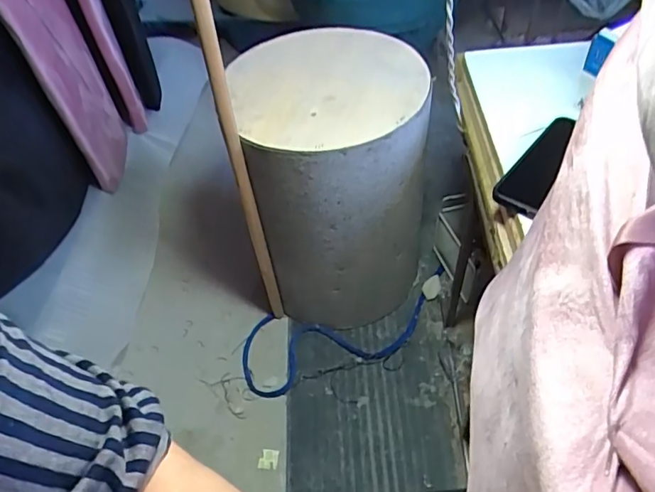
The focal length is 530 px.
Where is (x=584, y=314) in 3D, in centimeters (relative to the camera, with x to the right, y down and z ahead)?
(10.4, 2.8, 21.6)

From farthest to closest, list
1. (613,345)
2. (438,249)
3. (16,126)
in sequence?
(438,249) → (16,126) → (613,345)

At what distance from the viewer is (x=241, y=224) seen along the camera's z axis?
3.397ft

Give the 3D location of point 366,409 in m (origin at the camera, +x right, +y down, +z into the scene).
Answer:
(0.063, 0.267, 0.871)

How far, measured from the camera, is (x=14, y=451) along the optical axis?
0.21m

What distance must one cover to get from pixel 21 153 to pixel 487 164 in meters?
0.64

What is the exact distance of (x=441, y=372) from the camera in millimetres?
906

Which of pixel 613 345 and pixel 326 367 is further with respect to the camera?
pixel 326 367

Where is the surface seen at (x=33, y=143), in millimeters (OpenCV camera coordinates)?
(-420, -147, 764)

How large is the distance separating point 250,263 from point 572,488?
0.88 m

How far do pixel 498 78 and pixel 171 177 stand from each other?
0.64 meters

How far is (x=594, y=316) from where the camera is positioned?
0.699ft

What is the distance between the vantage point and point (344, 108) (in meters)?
0.67

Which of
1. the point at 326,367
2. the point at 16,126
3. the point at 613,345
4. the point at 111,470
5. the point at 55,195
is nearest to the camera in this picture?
the point at 613,345

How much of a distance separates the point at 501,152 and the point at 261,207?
48.2 cm

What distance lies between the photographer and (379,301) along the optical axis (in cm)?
96.4

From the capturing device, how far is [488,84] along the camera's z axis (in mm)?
787

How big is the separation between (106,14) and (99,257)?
1.351ft

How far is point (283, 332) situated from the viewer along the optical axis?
97.6 cm

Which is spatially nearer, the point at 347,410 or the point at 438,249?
the point at 347,410

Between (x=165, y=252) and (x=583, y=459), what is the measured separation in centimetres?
97.9

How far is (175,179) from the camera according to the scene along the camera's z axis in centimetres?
105.5
